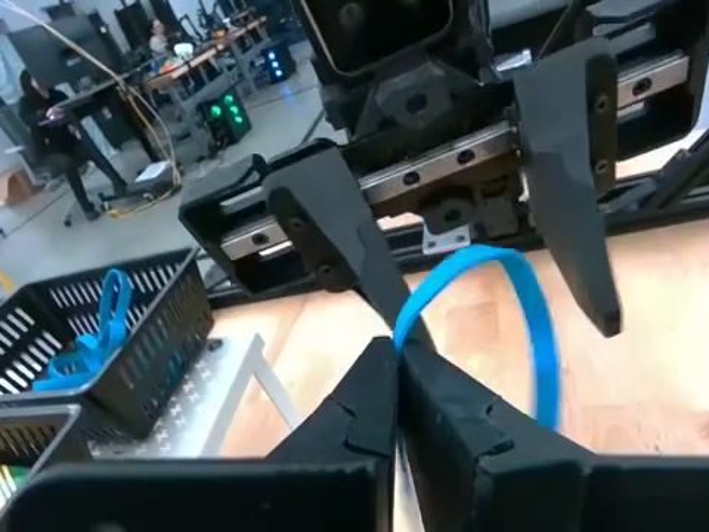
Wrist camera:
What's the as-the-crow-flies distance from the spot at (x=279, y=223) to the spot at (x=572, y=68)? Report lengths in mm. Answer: They're about 98 millimeters apart.
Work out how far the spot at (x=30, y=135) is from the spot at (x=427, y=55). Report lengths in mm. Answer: Estimated: 4726 millimeters.
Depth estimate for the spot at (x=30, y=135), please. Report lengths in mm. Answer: 3905 millimeters.
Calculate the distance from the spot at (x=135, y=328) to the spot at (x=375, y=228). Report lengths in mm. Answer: My estimate is 147 millimeters.
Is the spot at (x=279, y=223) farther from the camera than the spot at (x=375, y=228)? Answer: yes
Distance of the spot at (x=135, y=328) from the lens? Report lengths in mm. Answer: The spot at (x=135, y=328) sits about 226 millimeters away.
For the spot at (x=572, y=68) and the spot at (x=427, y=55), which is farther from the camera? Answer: The spot at (x=427, y=55) is further.
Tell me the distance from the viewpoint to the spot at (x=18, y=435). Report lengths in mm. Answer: 201 millimeters.
